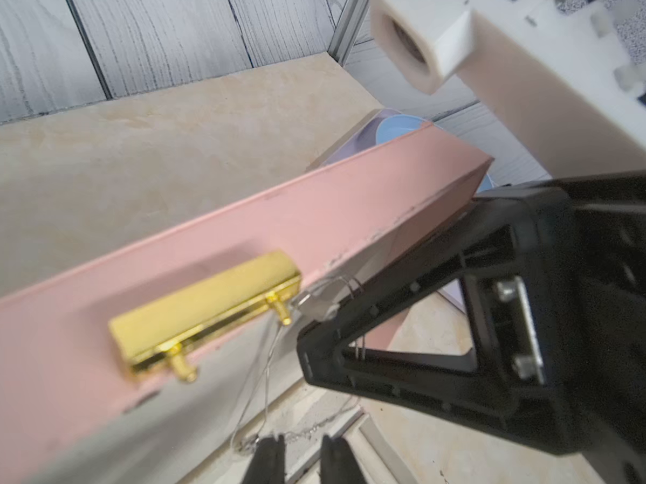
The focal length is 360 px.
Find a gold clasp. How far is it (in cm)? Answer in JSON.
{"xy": [204, 316], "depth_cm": 6.0}
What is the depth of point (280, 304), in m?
0.068
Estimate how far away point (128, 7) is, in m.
0.359
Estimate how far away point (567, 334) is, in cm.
8.5
